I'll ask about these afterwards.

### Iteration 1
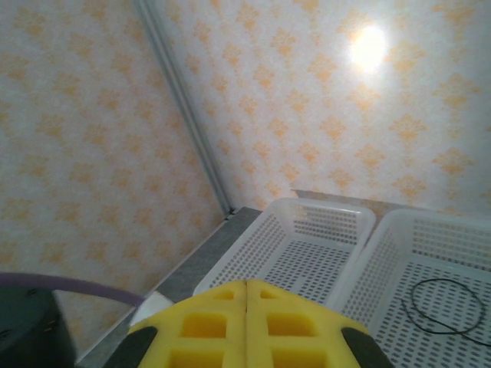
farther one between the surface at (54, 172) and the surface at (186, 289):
the surface at (186, 289)
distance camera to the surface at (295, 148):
72 cm

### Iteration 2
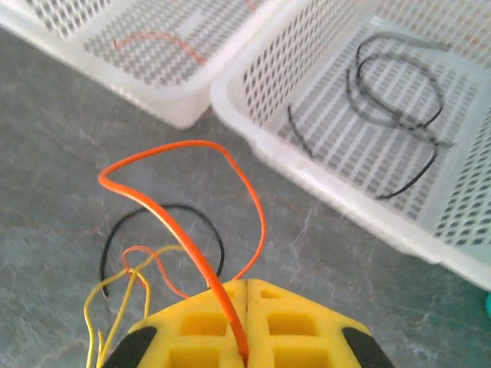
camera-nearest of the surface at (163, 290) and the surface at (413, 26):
the surface at (163, 290)
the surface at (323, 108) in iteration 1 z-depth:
61 cm
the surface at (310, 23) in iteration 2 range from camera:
31 cm
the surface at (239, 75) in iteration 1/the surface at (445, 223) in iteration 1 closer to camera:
the surface at (445, 223) in iteration 1
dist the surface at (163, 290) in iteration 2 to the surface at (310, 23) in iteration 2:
30 cm
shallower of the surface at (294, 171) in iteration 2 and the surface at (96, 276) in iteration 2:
the surface at (294, 171) in iteration 2
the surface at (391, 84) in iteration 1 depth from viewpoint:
50 cm
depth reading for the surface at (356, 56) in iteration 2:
38 cm
